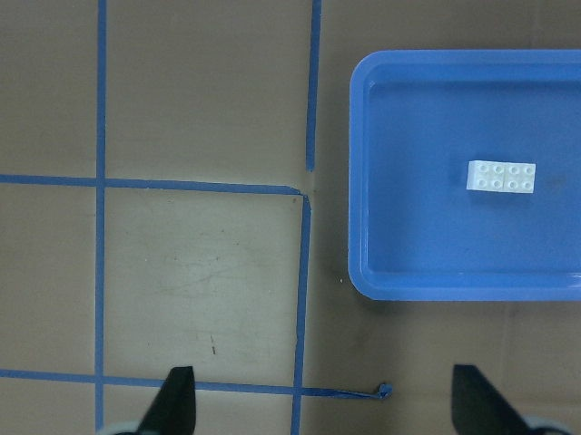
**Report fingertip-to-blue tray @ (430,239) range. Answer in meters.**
roughly 0.356 m

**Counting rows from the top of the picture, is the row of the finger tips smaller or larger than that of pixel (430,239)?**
larger

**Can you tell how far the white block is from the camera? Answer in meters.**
roughly 0.454 m

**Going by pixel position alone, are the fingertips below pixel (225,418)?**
no

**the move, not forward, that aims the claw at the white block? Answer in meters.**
0.219 m right and 0.069 m up

